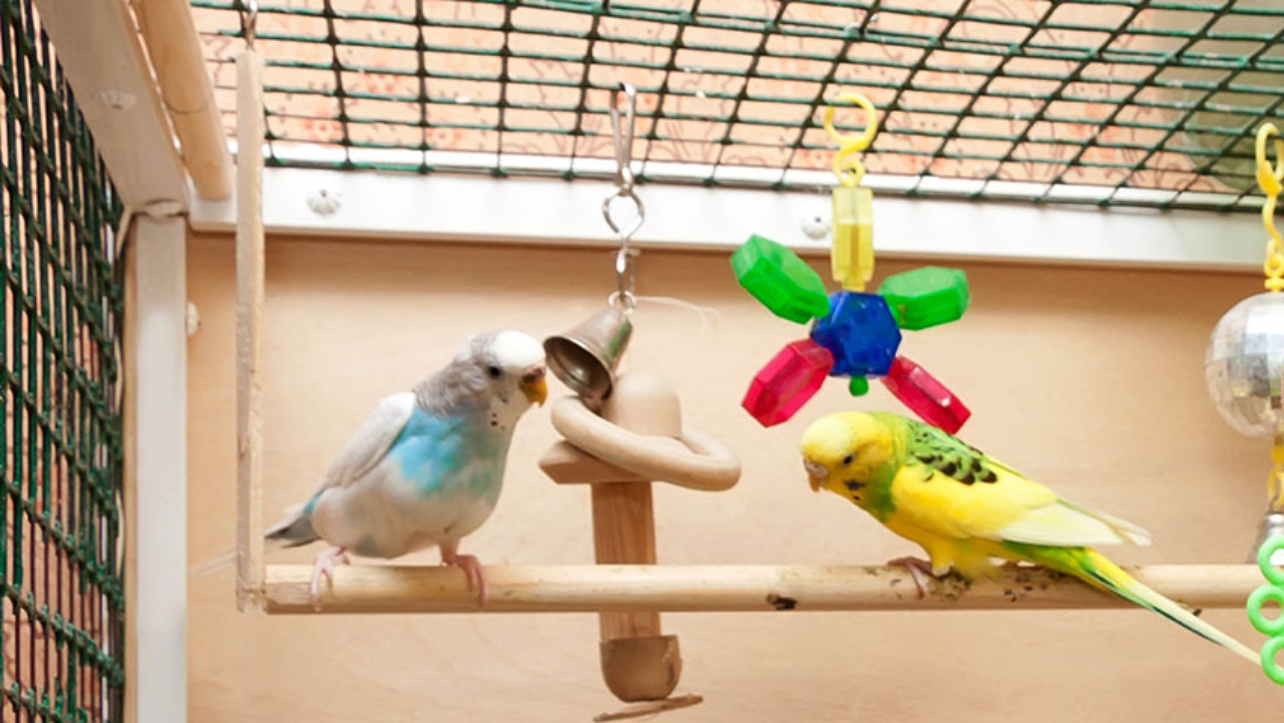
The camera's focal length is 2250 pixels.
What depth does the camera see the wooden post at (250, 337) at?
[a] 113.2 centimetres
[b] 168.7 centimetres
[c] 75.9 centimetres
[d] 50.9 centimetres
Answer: [c]
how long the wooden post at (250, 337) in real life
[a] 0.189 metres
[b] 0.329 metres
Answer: [a]
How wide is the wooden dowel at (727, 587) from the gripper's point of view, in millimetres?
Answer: 17 millimetres
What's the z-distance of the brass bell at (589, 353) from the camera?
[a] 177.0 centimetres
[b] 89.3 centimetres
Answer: [b]
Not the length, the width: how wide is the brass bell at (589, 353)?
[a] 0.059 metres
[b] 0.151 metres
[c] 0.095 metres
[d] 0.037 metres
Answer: [d]
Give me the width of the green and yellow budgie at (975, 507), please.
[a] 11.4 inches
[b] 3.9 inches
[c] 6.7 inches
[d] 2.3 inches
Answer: [d]
